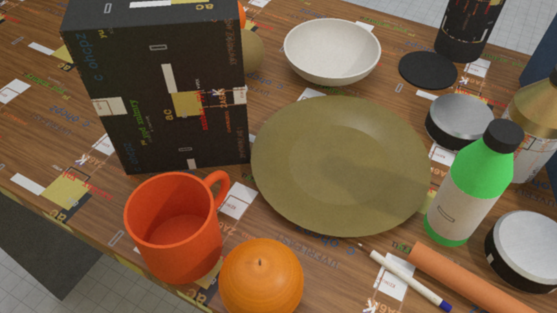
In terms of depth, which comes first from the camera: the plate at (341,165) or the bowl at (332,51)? The plate.
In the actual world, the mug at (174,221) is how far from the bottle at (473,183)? Around 32.1 centimeters.
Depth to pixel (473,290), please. Around 41.8 centimeters.
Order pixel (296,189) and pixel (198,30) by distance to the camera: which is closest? Pixel (198,30).
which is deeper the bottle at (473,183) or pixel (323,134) Pixel (323,134).
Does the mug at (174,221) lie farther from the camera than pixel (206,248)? Yes.
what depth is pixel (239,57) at Around 41.2 centimeters.
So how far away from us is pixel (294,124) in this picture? Around 57.6 centimeters.
